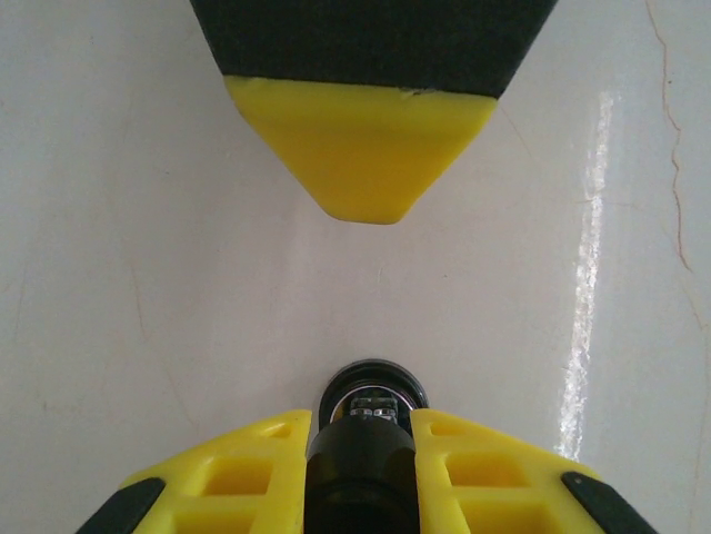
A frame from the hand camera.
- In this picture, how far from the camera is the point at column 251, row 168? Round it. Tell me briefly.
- 16 cm from the camera.
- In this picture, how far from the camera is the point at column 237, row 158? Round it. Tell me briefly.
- 16 cm from the camera.
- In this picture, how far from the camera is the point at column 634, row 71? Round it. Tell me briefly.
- 15 cm from the camera.
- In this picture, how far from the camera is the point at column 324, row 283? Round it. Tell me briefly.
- 15 cm from the camera.
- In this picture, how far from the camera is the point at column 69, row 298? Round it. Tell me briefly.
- 16 cm from the camera.
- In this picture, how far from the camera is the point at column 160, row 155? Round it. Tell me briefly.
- 16 cm from the camera.
